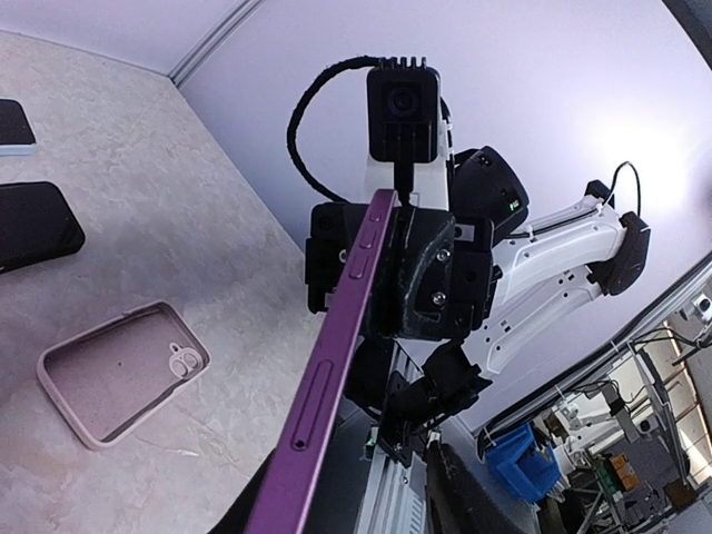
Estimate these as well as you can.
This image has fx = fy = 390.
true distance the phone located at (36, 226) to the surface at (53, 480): 19 centimeters
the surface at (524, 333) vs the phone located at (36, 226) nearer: The phone located at (36, 226)
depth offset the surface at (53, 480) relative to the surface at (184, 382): -14 centimeters
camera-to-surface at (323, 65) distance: 69 centimeters
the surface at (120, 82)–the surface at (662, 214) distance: 99 centimeters
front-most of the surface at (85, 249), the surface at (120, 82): The surface at (85, 249)
